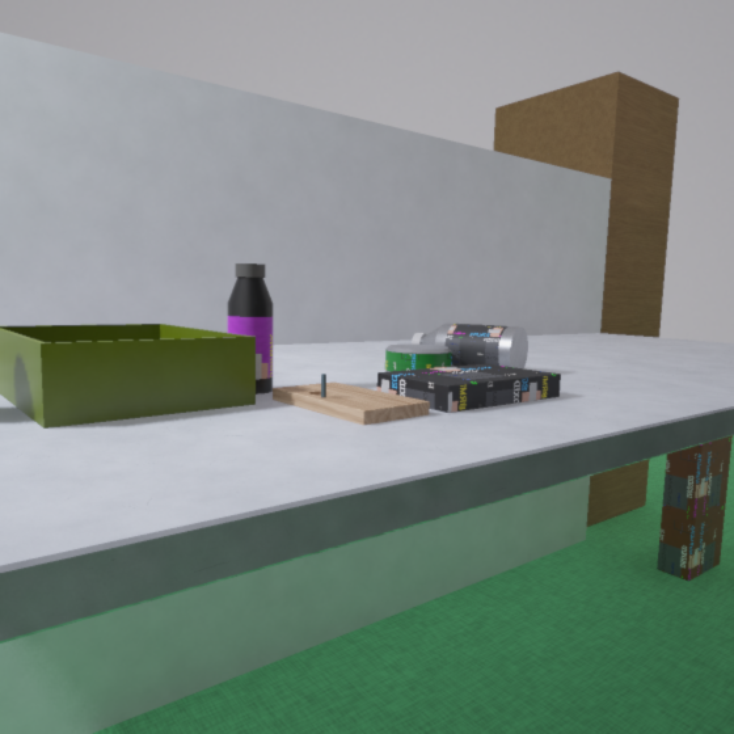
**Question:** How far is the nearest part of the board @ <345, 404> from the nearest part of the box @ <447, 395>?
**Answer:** 0.019 meters

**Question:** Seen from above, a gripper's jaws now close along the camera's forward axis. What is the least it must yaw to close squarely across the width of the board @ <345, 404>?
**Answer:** 50°

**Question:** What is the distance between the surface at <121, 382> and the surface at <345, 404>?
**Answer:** 0.174 meters

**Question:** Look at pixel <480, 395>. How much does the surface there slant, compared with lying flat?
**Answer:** 90°

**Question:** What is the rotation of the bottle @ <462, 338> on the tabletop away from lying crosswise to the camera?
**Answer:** 36°

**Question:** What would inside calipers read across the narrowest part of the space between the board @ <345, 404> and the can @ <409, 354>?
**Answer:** 0.150 meters

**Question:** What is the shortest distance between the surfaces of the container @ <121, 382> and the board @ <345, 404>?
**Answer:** 0.025 meters

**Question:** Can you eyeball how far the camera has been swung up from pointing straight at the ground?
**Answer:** 83°

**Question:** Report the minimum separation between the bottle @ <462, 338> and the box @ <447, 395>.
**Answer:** 0.074 meters

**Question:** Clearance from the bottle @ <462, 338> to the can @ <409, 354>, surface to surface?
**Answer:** 0.008 meters

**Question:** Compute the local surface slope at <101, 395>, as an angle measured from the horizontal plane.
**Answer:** 90°

